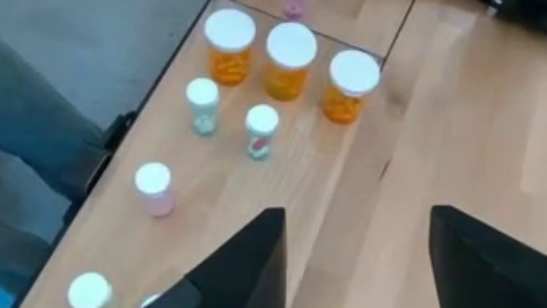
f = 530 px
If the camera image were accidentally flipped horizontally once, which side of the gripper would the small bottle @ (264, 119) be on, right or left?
Right.

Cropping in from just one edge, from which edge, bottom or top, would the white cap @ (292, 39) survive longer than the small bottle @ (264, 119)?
Bottom.

